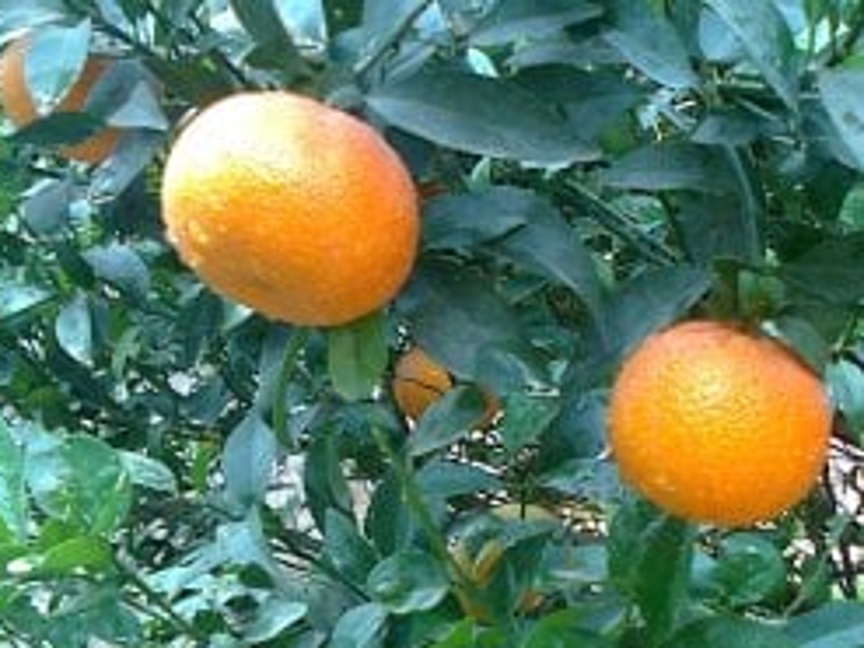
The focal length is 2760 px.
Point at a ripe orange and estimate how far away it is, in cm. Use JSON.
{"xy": [292, 208], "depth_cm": 72.6}
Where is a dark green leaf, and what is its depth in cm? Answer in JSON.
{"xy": [480, 117], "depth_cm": 76.2}
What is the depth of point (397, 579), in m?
0.921
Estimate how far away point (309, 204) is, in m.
0.724
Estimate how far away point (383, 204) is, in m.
0.741
